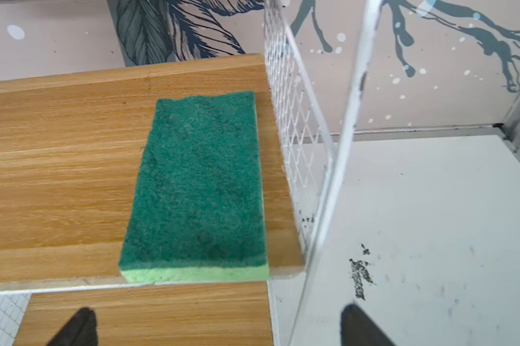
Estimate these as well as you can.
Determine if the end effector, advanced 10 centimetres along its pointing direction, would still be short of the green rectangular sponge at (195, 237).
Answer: No
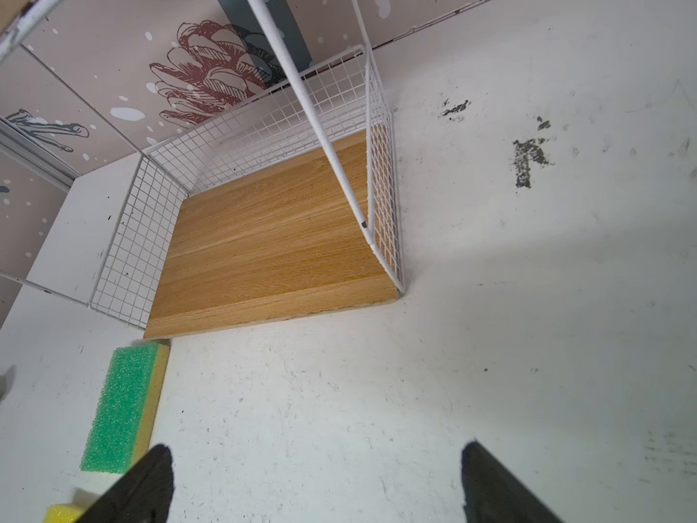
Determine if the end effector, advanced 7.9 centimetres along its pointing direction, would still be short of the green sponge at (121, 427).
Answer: Yes
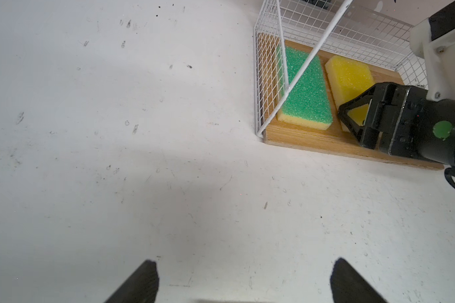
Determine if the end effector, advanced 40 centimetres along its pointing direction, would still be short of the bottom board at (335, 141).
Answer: No
